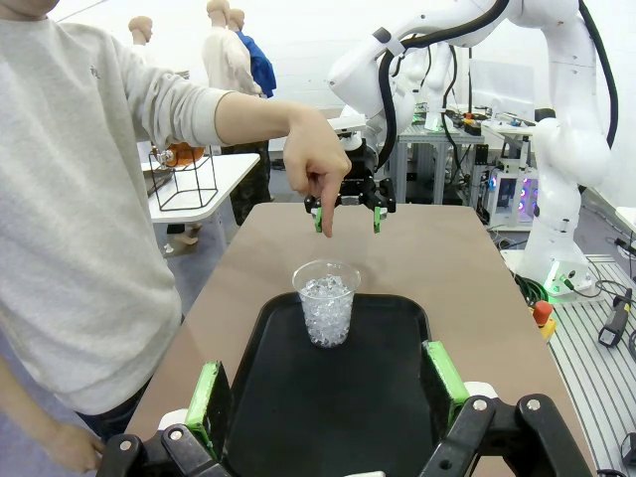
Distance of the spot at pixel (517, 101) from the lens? approximately 1.96 metres
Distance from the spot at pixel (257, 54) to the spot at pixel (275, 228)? approximately 2.06 metres
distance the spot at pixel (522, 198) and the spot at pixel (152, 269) approximately 2.77 metres
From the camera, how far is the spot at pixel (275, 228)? approximately 0.84 metres
